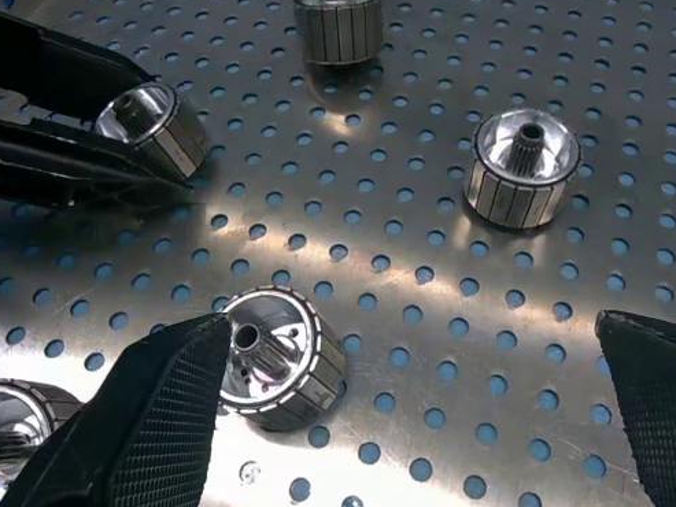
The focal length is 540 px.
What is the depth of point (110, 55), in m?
0.208
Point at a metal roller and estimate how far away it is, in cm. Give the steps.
Pixel: (528, 155)
Edge pixels: (512, 226), (535, 109)
Apparent span = √((535 − 512)² + (226 − 109)²) = 119 px
Physical span ≈ 4.2 cm
Depth = focal length × physical span / apparent span = 540 × 4.2 / 119 = 19.1 cm
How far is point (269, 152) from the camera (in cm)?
22.1
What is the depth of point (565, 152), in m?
0.181
